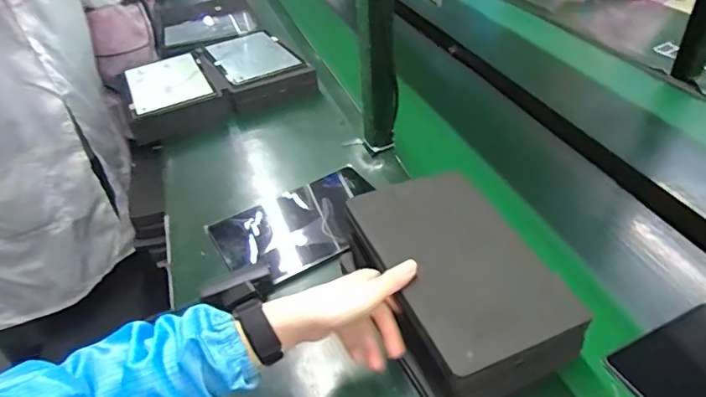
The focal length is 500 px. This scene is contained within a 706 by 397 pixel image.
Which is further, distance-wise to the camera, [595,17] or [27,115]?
[595,17]

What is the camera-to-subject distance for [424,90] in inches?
67.17

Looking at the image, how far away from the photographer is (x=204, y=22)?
1.48m

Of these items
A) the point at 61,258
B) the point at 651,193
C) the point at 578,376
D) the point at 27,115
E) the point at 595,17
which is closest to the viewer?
the point at 578,376

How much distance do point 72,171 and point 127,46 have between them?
0.51 meters

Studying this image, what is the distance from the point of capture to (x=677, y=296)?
2.077 feet

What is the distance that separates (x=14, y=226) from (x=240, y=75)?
0.52 meters

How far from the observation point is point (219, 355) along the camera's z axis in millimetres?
431

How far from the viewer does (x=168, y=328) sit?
0.45 meters

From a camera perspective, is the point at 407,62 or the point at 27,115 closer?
the point at 27,115

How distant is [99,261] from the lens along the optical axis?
1.08 m

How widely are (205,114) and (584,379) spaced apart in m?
0.82

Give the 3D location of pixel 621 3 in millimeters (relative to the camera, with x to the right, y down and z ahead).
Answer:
(821, -595, 1523)

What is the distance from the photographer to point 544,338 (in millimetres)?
451

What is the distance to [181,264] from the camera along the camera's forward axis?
717mm

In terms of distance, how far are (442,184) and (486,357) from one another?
0.22 meters

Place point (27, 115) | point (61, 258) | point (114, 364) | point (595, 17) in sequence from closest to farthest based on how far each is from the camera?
point (114, 364) → point (27, 115) → point (61, 258) → point (595, 17)

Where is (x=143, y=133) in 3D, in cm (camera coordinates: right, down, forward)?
(-41.9, -13.0, 99.7)

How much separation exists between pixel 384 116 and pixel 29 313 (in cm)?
84.3

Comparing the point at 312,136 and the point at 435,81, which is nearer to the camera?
the point at 312,136

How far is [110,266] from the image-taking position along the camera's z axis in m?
1.10

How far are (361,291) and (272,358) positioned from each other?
4.08 inches

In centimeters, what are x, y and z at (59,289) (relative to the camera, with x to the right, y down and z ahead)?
(-60.1, 18.6, 102.0)
